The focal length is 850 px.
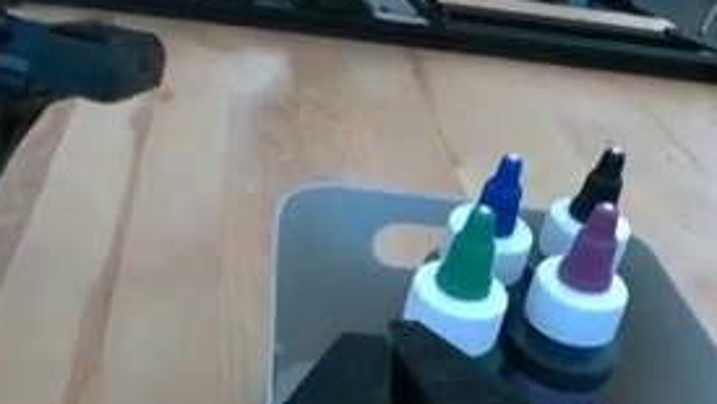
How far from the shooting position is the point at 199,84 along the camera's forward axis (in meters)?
0.565

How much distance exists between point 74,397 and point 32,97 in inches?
4.36

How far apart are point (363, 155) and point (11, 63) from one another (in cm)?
26.3

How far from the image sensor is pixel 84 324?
0.341 metres

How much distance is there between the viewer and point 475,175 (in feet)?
1.701

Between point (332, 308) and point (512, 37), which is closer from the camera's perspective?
point (332, 308)

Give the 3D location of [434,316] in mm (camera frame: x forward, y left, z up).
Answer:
(235, -20, -32)

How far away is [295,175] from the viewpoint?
48.0 centimetres

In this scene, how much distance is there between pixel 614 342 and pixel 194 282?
7.65 inches

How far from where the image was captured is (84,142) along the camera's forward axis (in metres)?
0.471

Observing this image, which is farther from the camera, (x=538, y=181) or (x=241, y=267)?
(x=538, y=181)

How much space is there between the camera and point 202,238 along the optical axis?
1.348 ft

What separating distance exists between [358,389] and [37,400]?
0.254 meters

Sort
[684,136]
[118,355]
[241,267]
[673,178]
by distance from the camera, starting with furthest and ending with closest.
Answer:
[684,136]
[673,178]
[241,267]
[118,355]

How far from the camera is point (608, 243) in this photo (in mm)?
242

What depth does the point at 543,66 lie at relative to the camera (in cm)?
70.8

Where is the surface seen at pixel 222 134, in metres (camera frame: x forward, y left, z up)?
(0.508, 0.083, 0.041)
